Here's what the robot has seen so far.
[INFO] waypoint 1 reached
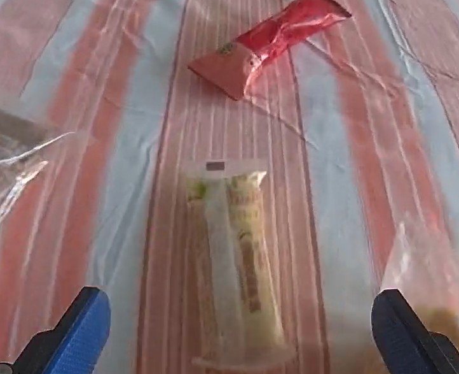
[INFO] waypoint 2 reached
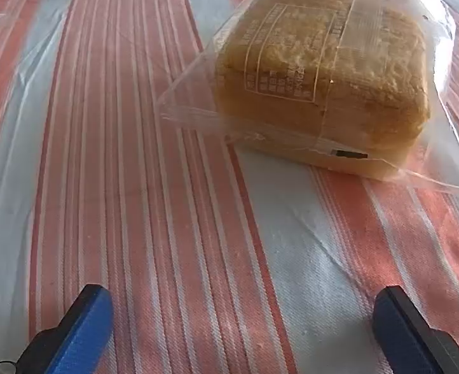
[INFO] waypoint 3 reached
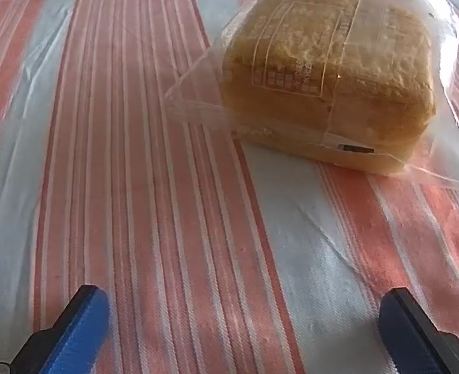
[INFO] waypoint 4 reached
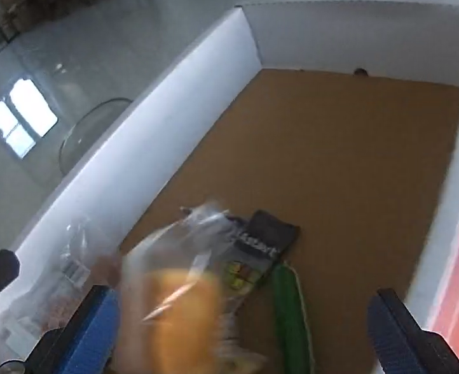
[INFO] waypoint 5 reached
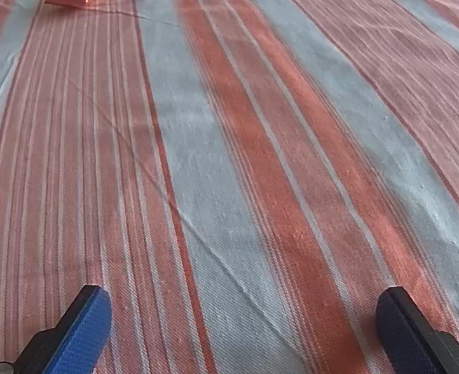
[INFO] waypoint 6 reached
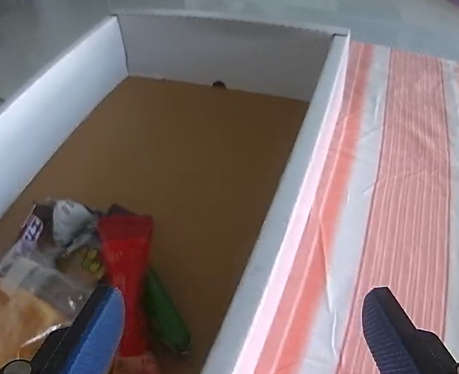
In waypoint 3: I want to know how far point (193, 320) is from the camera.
Maybe 4.5 inches.
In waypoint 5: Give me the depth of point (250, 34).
About 8.7 inches.
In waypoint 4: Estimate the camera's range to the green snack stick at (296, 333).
The green snack stick at (296, 333) sits about 10.2 inches away.
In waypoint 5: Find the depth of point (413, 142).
I'd estimate 6.3 inches.
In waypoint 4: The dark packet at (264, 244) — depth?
I'd say 13.0 inches.
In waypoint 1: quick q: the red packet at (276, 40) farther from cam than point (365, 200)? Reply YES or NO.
YES
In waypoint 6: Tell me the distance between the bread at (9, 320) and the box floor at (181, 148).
Just about 9.9 inches.
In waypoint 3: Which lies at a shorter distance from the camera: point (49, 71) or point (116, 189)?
Closer: point (116, 189)
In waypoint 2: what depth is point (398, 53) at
Somewhere near 4.6 inches.
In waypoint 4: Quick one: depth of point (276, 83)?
18.7 inches from the camera.
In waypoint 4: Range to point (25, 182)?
I'd say 70.1 inches.
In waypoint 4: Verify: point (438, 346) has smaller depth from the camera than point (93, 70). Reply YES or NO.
YES
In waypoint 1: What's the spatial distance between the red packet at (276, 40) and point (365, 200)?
It comes to 4.6 inches.
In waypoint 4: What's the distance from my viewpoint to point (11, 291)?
Estimated at 12.0 inches.
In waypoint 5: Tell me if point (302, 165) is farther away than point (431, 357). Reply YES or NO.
YES
